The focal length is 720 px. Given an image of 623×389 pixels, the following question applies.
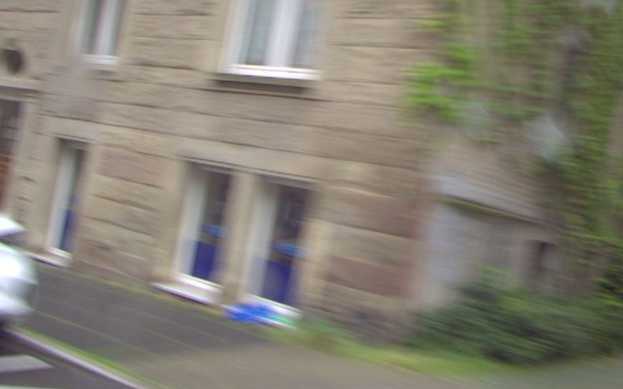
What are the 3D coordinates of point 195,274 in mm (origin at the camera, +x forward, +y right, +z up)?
(9680, -1472, -1010)

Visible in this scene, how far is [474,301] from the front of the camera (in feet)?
28.9

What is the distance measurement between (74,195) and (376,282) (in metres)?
6.23

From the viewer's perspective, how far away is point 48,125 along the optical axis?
38.2ft

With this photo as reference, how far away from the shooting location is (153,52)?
10.2m

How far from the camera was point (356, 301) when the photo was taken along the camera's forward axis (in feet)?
25.0

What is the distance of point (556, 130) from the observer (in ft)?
36.2

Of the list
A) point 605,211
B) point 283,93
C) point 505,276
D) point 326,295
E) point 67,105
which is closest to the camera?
point 326,295

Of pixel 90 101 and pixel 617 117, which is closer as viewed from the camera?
pixel 90 101

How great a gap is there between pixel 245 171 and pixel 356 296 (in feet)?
7.32

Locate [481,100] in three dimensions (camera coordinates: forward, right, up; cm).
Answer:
(860, 207, 110)

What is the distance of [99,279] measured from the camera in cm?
1032

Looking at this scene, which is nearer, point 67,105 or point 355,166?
point 355,166

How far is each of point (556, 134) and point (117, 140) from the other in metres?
6.55

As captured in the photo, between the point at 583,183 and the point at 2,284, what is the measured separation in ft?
30.5

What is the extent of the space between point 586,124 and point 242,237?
6201 mm

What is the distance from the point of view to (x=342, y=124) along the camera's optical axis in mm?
8072

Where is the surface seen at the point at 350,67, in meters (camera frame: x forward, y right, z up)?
(8.09, 0.45, 1.36)

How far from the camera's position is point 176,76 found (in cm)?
995

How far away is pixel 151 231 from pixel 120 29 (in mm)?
2847

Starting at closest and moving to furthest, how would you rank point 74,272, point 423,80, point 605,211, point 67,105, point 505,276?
point 423,80, point 505,276, point 74,272, point 67,105, point 605,211

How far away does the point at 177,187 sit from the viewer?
31.8 feet

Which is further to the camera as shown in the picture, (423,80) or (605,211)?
(605,211)
